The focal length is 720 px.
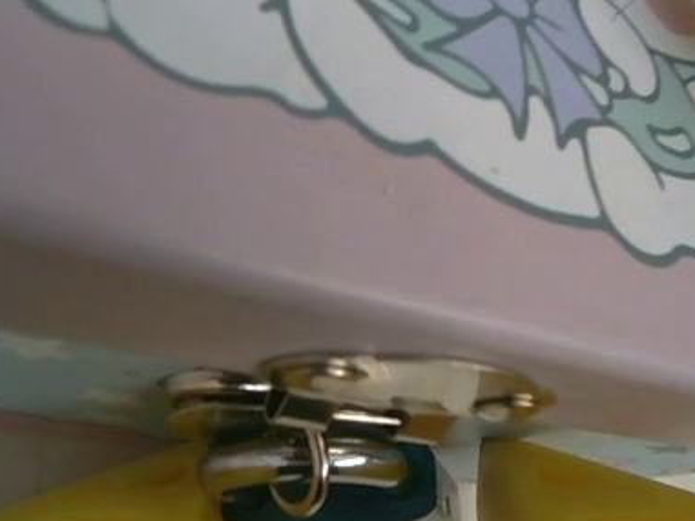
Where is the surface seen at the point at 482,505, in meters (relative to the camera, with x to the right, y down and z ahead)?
(0.017, 0.030, 0.091)

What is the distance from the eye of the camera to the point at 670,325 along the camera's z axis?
5.0 centimetres

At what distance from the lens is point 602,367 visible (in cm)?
4.7

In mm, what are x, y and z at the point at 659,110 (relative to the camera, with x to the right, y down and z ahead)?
(27, -13, 60)

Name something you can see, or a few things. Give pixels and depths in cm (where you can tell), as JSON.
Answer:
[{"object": "tin", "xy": [387, 150], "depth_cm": 4.2}, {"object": "clasp", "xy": [369, 396]}, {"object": "padlock", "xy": [332, 510]}]

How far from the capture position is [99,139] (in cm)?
3.4

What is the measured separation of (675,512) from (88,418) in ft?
0.23

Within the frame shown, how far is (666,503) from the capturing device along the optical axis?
0.237ft

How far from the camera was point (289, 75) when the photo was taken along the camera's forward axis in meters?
0.04

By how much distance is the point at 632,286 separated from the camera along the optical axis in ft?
0.16

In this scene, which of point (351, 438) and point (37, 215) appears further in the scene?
point (351, 438)

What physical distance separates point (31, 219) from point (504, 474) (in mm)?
63

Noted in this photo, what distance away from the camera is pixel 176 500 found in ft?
0.25

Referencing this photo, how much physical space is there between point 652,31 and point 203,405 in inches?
2.13

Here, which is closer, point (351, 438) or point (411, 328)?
point (411, 328)

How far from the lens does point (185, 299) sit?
1.53 inches

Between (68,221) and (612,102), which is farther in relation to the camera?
(612,102)

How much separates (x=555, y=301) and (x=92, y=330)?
29mm
